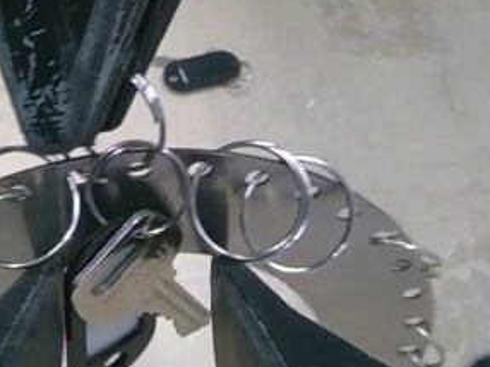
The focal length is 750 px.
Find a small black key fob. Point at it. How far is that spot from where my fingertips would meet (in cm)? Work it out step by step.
Where the fingertips would meet: at (139, 246), depth: about 14.8 cm
Small black key fob: at (208, 71), depth: about 44.9 cm
Ahead = object depth - fingertip depth = 44.9 - 14.8 = 30.1 cm
Right of the fingertips: about 3.7 cm
Down from the fingertips: about -5.2 cm
Total distance = sqrt(ahead^2 + right^2 + down^2) = sqrt(30.1^2 + 3.7^2 + (-5.2)^2) = 30.8 cm
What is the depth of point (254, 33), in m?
0.475
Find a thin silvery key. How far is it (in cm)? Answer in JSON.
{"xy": [127, 285], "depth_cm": 13.8}
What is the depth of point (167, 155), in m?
0.138
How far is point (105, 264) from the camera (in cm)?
13.6
